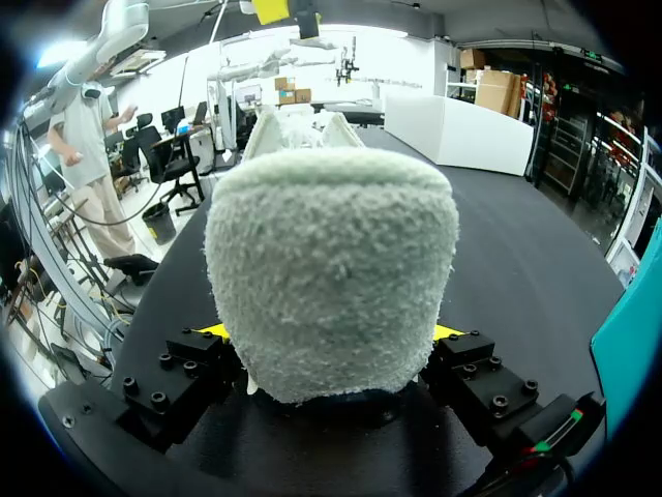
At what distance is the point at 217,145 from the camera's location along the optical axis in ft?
5.652

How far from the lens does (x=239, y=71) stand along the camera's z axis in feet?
3.971

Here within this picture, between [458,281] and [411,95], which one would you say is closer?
[458,281]

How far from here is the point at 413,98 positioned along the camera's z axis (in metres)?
0.409

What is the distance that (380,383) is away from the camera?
55 mm

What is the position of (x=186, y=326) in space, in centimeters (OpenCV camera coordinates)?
(-10.5, 5.9, 12.3)

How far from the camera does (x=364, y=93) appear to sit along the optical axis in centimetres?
314.8

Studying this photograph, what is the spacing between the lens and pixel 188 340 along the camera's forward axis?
0.212ft

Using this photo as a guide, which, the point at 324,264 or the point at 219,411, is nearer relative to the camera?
the point at 324,264

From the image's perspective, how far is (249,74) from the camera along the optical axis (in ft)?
4.183

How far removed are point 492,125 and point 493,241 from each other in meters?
0.322

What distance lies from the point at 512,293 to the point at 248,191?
20.5 centimetres

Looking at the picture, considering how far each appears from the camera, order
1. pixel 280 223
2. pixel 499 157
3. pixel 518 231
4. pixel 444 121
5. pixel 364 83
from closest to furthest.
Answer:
1. pixel 280 223
2. pixel 518 231
3. pixel 444 121
4. pixel 499 157
5. pixel 364 83

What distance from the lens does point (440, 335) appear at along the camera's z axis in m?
0.078

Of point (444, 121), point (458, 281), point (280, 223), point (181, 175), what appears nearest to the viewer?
point (280, 223)

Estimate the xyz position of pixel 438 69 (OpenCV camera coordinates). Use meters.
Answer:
(2.168, -3.596, 3.035)

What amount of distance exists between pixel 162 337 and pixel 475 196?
1.332ft

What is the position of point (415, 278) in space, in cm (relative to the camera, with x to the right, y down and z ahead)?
(1.9, 0.8, 4.7)

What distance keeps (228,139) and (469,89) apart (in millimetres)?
4388

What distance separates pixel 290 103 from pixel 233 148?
7.973 ft

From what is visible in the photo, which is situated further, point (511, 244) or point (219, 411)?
point (511, 244)

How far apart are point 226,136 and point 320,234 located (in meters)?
2.215

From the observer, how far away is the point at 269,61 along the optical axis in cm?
108.2
